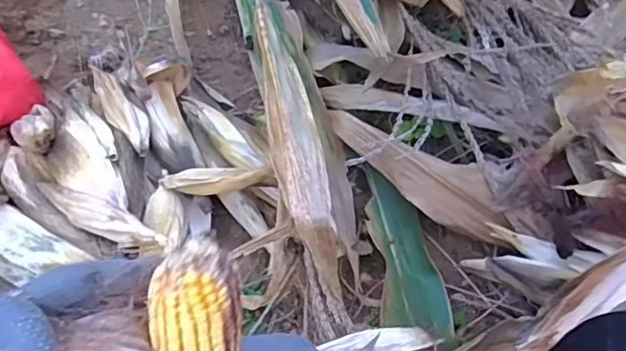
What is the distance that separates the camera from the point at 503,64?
27.99 inches

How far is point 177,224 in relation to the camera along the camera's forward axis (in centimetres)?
77.7

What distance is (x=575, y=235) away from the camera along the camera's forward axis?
66.8cm

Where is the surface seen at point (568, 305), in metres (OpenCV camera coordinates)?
(0.280, 0.143, 0.616)

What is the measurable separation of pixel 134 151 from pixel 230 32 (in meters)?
0.322

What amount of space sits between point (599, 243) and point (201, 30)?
72.2 centimetres

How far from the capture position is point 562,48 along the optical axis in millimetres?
758

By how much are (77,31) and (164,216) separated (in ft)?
1.664

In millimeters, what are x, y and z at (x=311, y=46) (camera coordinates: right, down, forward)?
(-2, -208, 897)

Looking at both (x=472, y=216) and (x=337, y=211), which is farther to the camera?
(x=337, y=211)

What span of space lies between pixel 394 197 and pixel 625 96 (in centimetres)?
34.1

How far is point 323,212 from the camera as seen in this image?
60.7 cm

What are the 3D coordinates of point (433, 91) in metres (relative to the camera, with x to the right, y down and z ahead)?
(0.167, -0.116, 0.775)

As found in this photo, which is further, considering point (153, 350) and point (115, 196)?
point (115, 196)

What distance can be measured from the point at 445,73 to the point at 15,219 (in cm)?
61.3

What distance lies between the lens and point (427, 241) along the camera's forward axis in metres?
0.801

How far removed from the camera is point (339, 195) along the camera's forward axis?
80.3 cm

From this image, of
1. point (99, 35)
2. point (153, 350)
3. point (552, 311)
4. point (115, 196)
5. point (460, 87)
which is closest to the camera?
point (153, 350)

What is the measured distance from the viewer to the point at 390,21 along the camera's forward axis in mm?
853

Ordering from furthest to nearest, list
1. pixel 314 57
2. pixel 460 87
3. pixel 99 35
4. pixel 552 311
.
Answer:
pixel 99 35
pixel 314 57
pixel 460 87
pixel 552 311

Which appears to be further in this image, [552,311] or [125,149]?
[125,149]

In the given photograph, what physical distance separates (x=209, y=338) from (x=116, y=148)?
566mm

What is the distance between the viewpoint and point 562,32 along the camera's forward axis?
2.477 ft
